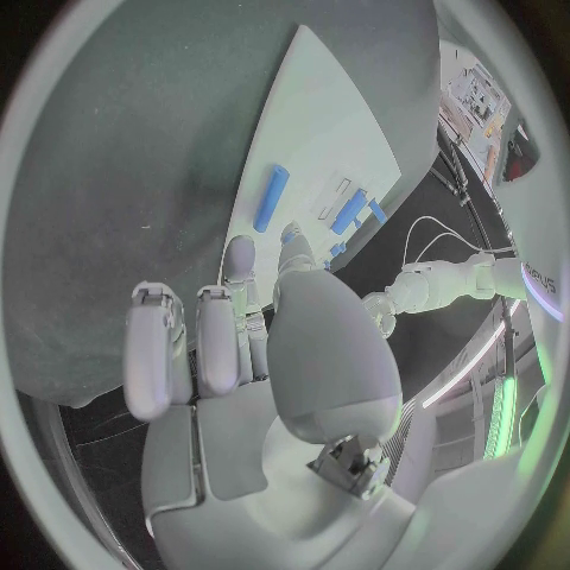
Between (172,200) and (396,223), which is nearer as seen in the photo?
(172,200)

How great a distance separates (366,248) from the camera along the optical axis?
789 mm

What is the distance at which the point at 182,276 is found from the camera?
15.0cm

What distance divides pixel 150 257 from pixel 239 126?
0.104 metres

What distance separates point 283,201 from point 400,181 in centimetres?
39.2

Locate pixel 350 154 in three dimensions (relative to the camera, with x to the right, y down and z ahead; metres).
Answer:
(0.082, -0.120, 0.152)

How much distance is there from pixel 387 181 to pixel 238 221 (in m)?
0.322

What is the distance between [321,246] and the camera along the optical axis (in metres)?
0.316

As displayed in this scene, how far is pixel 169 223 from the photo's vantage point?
0.326ft

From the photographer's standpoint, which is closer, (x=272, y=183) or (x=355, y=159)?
(x=272, y=183)

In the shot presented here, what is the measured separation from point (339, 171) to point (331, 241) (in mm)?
176

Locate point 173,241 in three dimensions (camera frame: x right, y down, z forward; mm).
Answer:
(-87, -28, 114)

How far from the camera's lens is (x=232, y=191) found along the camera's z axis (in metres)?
0.116

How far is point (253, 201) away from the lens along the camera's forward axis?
0.131 meters

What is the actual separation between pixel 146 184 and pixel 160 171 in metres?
0.011

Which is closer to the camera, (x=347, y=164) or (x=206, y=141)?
(x=206, y=141)

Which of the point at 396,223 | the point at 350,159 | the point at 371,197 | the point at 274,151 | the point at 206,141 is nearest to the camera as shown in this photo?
the point at 206,141

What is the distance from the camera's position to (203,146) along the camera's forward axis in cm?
7.6

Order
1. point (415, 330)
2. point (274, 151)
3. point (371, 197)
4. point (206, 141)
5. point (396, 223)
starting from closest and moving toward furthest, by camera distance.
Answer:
point (206, 141)
point (274, 151)
point (371, 197)
point (396, 223)
point (415, 330)

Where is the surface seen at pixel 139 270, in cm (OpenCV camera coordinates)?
(-11.9, -1.0, 10.6)

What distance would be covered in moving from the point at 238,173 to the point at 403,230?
835mm

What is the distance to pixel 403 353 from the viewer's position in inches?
34.99

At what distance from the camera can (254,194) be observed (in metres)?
0.126
